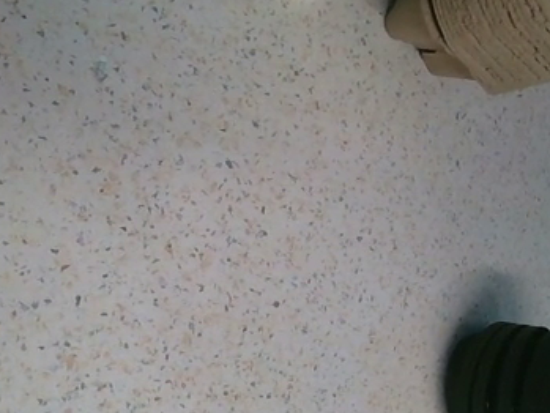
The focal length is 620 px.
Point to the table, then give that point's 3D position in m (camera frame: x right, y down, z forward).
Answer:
(166, 241), at (-0.048, 0.016, 0.272)

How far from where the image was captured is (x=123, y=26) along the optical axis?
268mm

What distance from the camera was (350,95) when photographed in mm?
355

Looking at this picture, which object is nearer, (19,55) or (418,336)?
(19,55)

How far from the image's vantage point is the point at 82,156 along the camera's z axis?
0.824 ft

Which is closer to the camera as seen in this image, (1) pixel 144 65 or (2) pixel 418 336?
(1) pixel 144 65

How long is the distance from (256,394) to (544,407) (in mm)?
175

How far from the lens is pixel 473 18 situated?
1.041 ft

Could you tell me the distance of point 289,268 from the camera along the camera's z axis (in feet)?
1.04

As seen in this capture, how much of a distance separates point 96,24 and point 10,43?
0.123 ft

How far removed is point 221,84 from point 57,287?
12.3 cm

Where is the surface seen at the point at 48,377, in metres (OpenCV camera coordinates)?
(-0.089, 0.067, 0.234)

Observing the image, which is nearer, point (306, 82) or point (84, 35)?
point (84, 35)

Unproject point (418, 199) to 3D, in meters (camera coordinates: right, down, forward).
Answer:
(0.090, -0.004, 0.390)

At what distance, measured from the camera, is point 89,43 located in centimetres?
25.7

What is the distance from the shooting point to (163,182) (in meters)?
0.27

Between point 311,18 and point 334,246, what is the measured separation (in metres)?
0.12

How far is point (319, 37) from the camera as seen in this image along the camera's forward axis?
0.34 meters
